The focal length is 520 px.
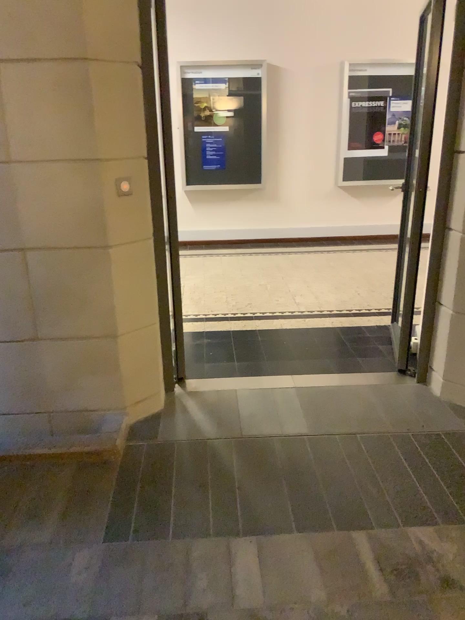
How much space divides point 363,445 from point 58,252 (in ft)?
5.52

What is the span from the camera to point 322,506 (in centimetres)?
206

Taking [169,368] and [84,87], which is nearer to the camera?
[84,87]

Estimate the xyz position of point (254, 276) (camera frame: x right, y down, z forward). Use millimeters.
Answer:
(219, -260, 4953)

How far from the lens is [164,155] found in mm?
2648

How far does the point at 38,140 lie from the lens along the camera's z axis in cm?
218

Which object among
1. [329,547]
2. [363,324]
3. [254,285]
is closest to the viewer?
[329,547]

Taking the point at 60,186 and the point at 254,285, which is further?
the point at 254,285

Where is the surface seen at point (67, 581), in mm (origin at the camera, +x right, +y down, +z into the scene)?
(-551, 936, 1733)

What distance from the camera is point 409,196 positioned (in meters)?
2.86

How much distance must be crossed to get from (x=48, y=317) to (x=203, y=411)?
93 centimetres

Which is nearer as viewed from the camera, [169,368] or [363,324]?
[169,368]

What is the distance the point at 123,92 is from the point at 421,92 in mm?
1515

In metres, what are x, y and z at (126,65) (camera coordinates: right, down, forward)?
(-0.46, -1.03, 2.22)

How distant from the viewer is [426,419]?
8.63ft

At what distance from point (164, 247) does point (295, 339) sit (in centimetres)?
138

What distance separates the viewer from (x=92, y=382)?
2.57 m

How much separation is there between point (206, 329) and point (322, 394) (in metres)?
1.24

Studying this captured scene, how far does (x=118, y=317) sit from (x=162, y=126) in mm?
983

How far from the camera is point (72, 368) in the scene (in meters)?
2.54

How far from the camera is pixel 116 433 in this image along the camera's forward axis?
252 cm

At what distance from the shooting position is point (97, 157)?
2236 mm

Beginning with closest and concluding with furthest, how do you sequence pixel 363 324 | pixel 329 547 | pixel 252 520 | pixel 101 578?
pixel 101 578 → pixel 329 547 → pixel 252 520 → pixel 363 324
